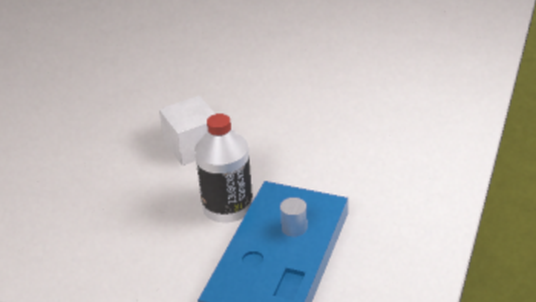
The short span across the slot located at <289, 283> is 1.0 inches.
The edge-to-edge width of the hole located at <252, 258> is 1.0 inches.
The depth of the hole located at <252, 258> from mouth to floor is 0.2 inches.
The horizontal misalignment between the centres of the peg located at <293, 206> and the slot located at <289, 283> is 3.6 inches.
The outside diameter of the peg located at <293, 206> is 1.2 inches.
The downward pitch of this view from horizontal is 38 deg.
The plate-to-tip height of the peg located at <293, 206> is 1.4 inches.
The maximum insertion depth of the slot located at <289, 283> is 0.3 inches.
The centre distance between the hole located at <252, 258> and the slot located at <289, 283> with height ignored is 2.3 inches.
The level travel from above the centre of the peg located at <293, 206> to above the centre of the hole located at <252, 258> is 2.8 inches.
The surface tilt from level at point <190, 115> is 0 deg.
